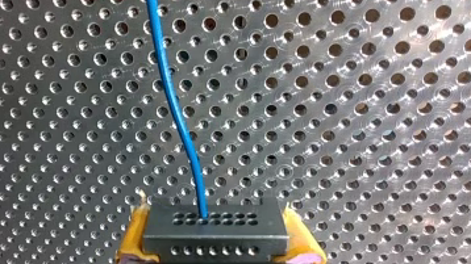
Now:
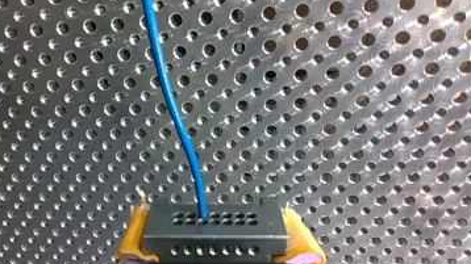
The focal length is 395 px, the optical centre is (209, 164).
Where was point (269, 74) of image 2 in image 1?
[270, 80]
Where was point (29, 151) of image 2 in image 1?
[30, 152]
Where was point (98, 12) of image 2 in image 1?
[102, 16]
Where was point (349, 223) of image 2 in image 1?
[346, 229]
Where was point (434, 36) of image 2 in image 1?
[433, 46]
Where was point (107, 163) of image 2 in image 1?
[107, 165]
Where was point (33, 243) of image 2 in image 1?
[30, 243]
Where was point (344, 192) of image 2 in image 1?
[341, 198]
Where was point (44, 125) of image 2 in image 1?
[45, 126]
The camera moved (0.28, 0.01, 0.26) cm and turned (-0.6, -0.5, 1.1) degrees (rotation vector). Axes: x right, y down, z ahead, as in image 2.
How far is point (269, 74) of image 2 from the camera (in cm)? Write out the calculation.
Same point in image 1: (270, 80)
Lens distortion: small
Without the rotation = (270, 80) rotated by (0.6, 0.5, -1.1) degrees = (272, 74)
Disparity in x = 272 - 269 = 3 px, too small to triangulate
Depth by eye ~ 27.5 cm
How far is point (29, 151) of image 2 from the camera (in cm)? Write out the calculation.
Same point in image 1: (30, 152)
Lens distortion: small
Without the rotation = (30, 152) rotated by (0.6, 0.5, -1.1) degrees = (34, 151)
Disparity in x = 34 - 29 = 5 px, too small to triangulate
Depth by eye ~ 33.1 cm
